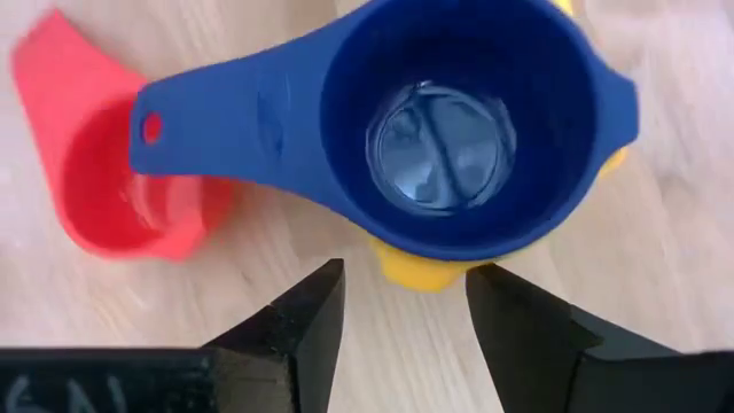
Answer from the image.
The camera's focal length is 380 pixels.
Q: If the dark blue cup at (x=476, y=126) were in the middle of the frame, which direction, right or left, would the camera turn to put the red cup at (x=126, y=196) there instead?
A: Left
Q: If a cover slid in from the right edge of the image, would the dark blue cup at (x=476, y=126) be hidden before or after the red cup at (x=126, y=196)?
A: Before
